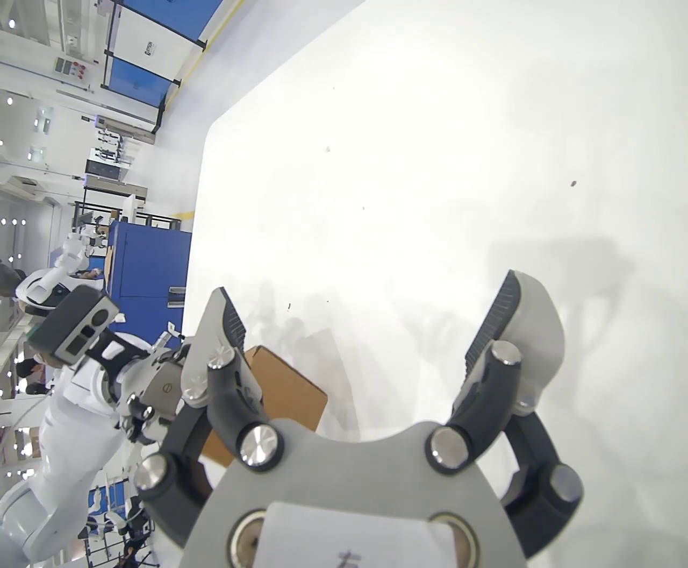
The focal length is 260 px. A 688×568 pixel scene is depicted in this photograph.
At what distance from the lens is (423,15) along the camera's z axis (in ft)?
0.793

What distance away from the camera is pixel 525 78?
0.592 feet

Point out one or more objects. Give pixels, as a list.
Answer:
- carton (285, 392)

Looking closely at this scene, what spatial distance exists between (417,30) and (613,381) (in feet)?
1.081

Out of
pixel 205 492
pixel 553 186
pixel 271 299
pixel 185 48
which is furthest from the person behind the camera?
pixel 185 48

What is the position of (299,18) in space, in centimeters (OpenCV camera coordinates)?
(-46.7, -198.6, 189.1)

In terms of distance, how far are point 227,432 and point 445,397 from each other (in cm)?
18.0

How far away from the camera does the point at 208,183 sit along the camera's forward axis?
0.626 m

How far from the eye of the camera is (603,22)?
0.149 meters

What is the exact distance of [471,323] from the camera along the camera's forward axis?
0.192 m

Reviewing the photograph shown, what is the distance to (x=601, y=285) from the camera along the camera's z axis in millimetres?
146

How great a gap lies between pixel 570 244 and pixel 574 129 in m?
0.074

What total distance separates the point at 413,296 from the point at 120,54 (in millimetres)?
6200

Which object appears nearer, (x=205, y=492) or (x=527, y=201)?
(x=205, y=492)

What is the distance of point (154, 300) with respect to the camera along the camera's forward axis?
1.151m

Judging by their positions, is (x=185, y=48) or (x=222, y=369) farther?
(x=185, y=48)

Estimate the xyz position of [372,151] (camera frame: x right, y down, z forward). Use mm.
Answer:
(16, -127, 270)

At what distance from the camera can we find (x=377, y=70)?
0.276m
